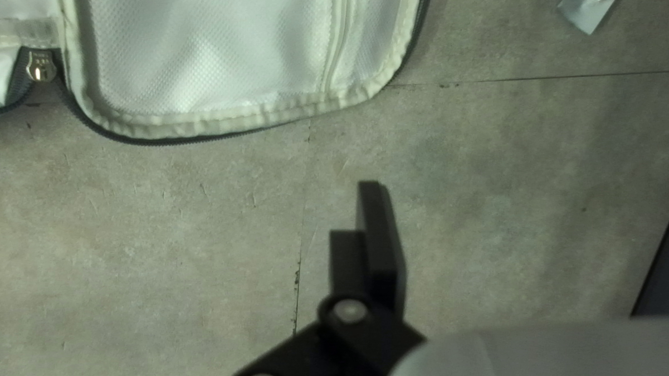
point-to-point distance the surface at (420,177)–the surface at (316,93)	10.8 cm
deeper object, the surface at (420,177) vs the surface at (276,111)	the surface at (420,177)
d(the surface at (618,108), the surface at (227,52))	27.5 cm
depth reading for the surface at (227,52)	26.8 cm
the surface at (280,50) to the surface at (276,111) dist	2.9 cm
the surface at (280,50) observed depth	28.1 cm
